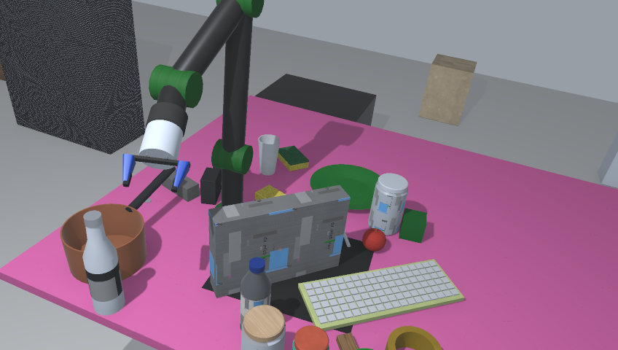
the bottle @ x=102, y=267 camera depth (centimeters) = 86.5
pixel x=326, y=177 range from camera (centimeters) = 143.0
depth margin the plate @ x=350, y=181 over the jar @ x=263, y=329 (centimeters) = 63.8
real distance the plate @ x=350, y=181 to pixel x=347, y=233 (centimeters) = 25.4
larger camera distance pixel x=411, y=200 or pixel x=80, y=219 = pixel x=411, y=200
the cube @ x=412, y=225–pixel x=298, y=275 distance (centimeters) = 33.6
range to the cube @ x=412, y=225 (centimeters) = 119.8
